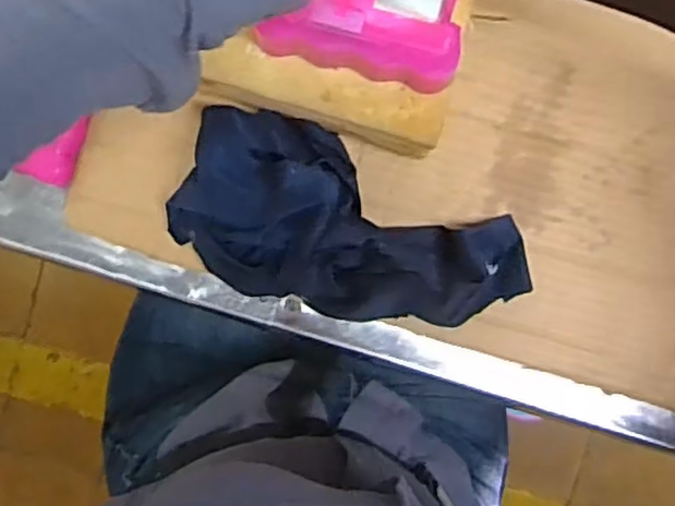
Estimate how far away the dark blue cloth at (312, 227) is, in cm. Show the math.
Endpoints: (194, 159), (531, 290)
Real span ~ 24.4 cm
Apparent span = sqrt((531 - 194)**2 + (290 - 159)**2) = 362 px
Focal length ~ 730 px
Distance from the camera = focal length * real span / apparent span = 730 * 24.4 / 362 = 49.2 cm
